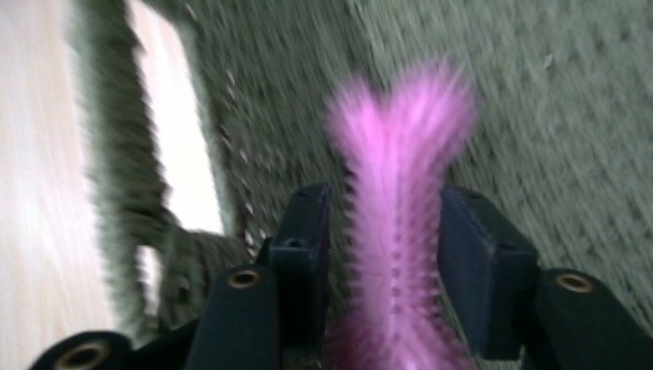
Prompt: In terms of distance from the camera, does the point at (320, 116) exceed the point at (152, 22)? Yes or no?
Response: no

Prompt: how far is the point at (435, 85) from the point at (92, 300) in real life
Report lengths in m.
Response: 0.231

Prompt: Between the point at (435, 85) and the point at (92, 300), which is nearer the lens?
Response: point at (435, 85)

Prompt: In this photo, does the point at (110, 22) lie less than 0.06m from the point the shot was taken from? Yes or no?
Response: no

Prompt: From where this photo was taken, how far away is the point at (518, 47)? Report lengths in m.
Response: 0.172

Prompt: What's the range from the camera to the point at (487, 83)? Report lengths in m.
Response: 0.175

